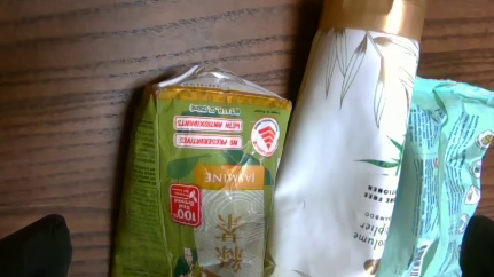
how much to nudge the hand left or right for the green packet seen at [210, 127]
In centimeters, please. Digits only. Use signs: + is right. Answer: -1.7
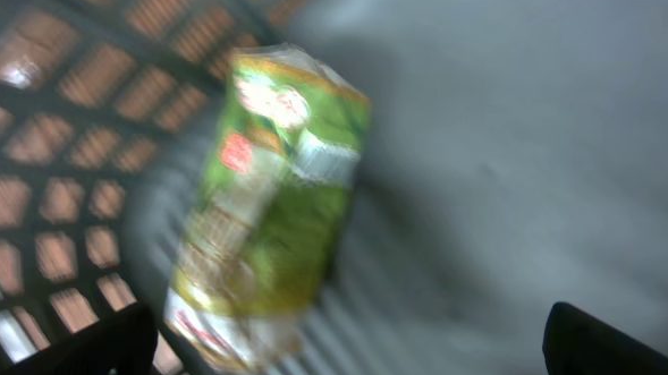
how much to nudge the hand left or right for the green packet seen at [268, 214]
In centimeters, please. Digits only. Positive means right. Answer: -3.1
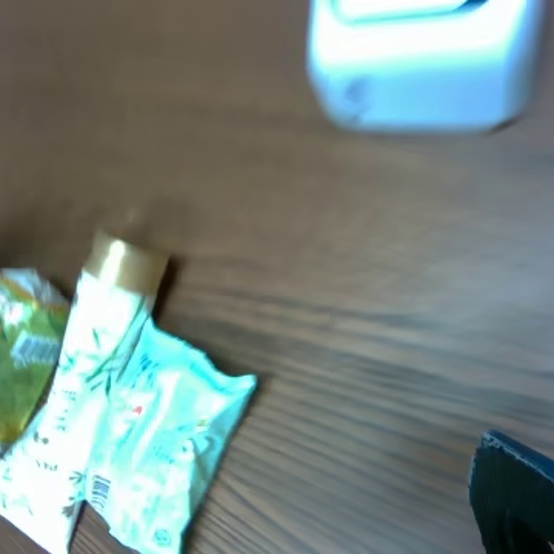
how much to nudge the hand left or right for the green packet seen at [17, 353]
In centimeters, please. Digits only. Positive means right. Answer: -13.9
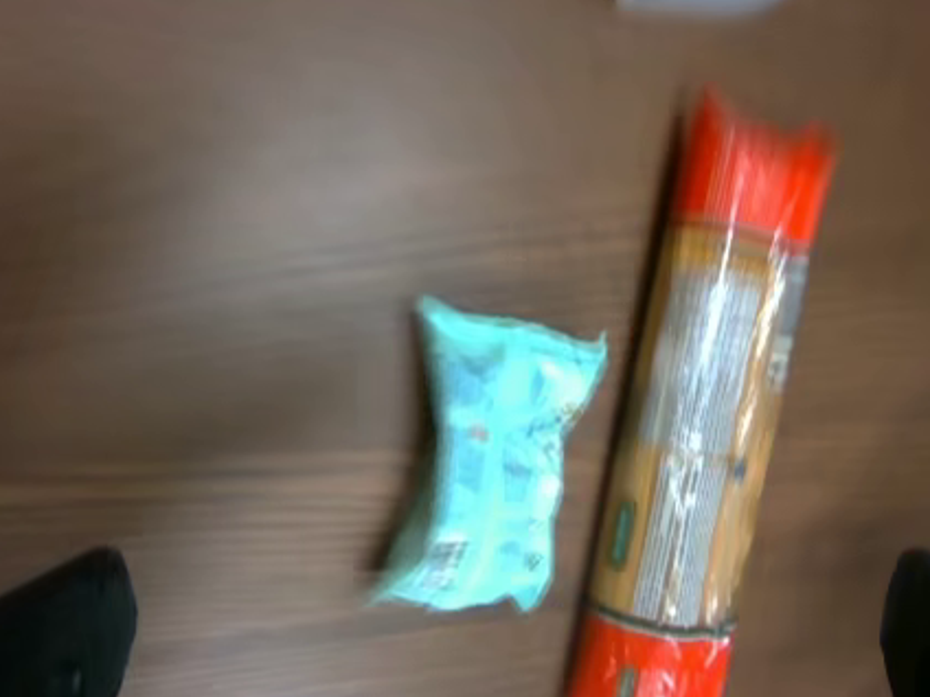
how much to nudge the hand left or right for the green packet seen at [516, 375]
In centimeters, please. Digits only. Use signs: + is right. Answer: 0.8
